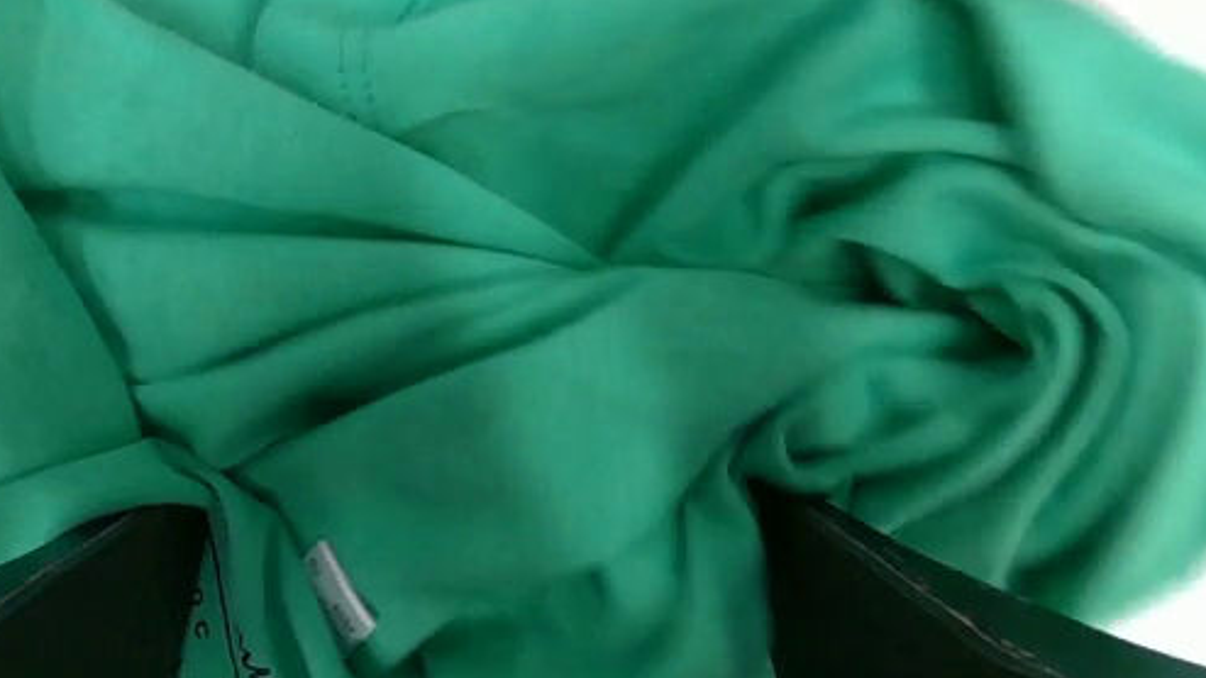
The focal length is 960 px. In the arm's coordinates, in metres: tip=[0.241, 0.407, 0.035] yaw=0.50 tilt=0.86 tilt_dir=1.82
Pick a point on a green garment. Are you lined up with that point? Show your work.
Green garment: at (465, 208)
Going straight down, the gripper lands at: (467, 510)
Offset right in the image ≈ -0.005 m
Offset up in the image ≈ 0.044 m
Image right, in the arm's axes = (cos(yaw), sin(yaw)) = (cos(0.50), sin(0.50)) = (0.878, 0.479)
Image up, in the arm's axes = (-sin(yaw), cos(yaw)) = (-0.479, 0.878)
Move = offset right · image right + offset up · image up = -0.005 · (0.878, 0.479) + 0.044 · (-0.479, 0.878) = (-0.025, 0.036) m
Goal = tip + move = (0.241, 0.407) + (-0.025, 0.036) = (0.216, 0.443) m
Distance to move = √((-0.025)² + 0.036²) = 0.044 m
Lined up (within 0.02 m)? 0.044 ≥ 0.02, so no
